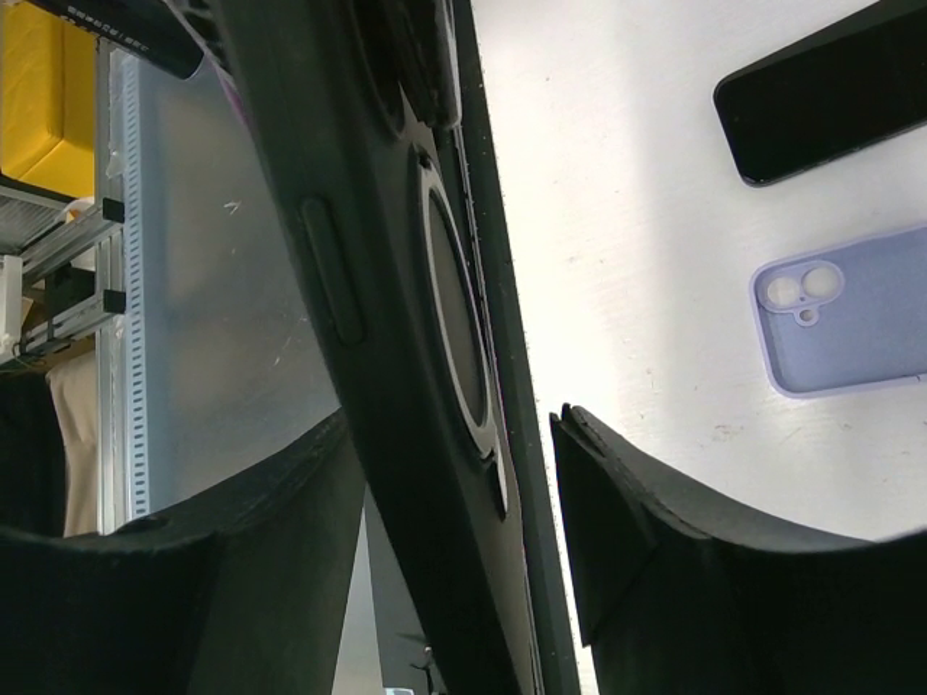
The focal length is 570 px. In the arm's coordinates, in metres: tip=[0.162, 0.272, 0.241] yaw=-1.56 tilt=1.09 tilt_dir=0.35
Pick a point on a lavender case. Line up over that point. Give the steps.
Lavender case: at (842, 312)
Spot straight below the gripper: (666, 416)
Gap right in the image ≈ 0.092 m
Gap up in the image ≈ 0.054 m
Image right, in the arm's axes = (cos(yaw), sin(yaw)) = (cos(-1.56), sin(-1.56)) = (0.011, -1.000)
Image up, in the arm's axes = (-sin(yaw), cos(yaw)) = (1.000, 0.011)
Move = gap right * image right + gap up * image up = 0.092 * (0.011, -1.000) + 0.054 * (1.000, 0.011) = (0.055, -0.091) m
New position = tip + move = (0.162, 0.272) + (0.055, -0.091) = (0.217, 0.181) m
Distance to move = sqrt(0.055^2 + (-0.091)^2) = 0.106 m
Already lined up (within 0.02 m)? 0.106 >= 0.02, so no
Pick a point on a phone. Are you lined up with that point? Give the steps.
Phone: at (845, 90)
Spot straight below the gripper: (666, 416)
Gap right in the image ≈ 0.099 m
Gap up in the image ≈ 0.171 m
Image right, in the arm's axes = (cos(yaw), sin(yaw)) = (cos(-1.56), sin(-1.56)) = (0.011, -1.000)
Image up, in the arm's axes = (-sin(yaw), cos(yaw)) = (1.000, 0.011)
Move = gap right * image right + gap up * image up = 0.099 * (0.011, -1.000) + 0.171 * (1.000, 0.011) = (0.172, -0.097) m
New position = tip + move = (0.162, 0.272) + (0.172, -0.097) = (0.334, 0.175) m
Distance to move = sqrt(0.172^2 + (-0.097)^2) = 0.197 m
Lined up (within 0.02 m)? 0.197 >= 0.02, so no
